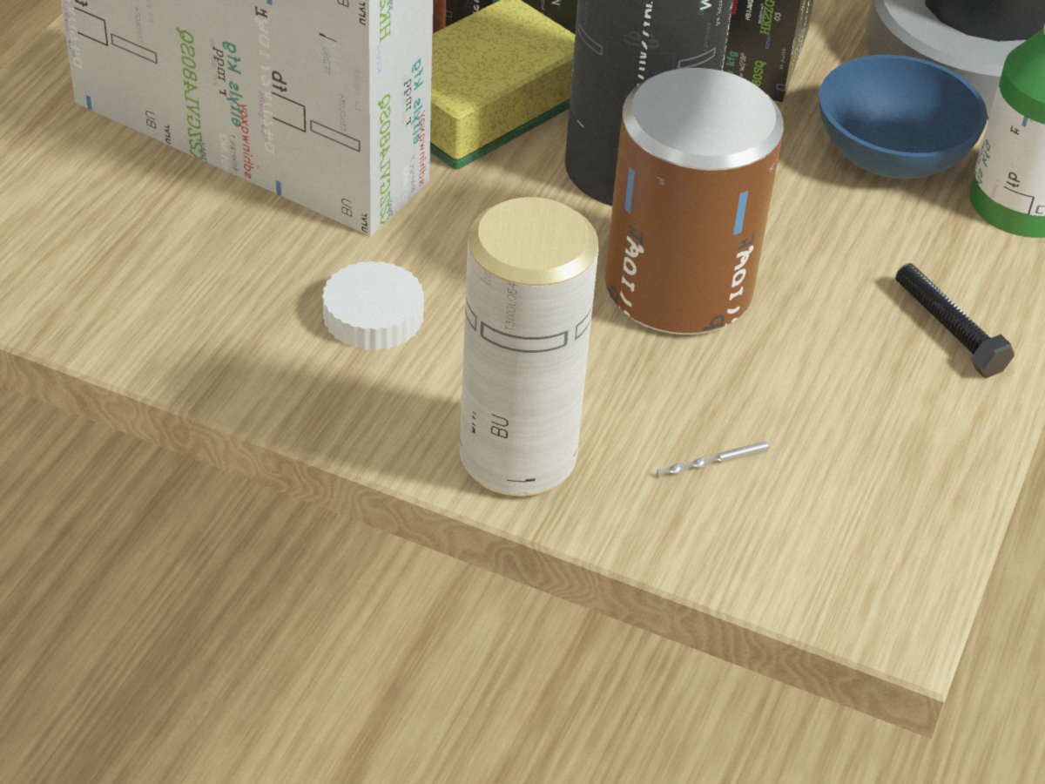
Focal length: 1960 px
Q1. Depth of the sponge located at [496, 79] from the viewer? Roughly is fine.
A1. The camera is 103 cm from the sponge located at [496, 79].

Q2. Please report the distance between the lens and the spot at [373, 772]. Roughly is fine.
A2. Close to 170 cm.

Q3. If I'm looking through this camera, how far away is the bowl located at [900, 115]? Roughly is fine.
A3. Depth: 107 cm.

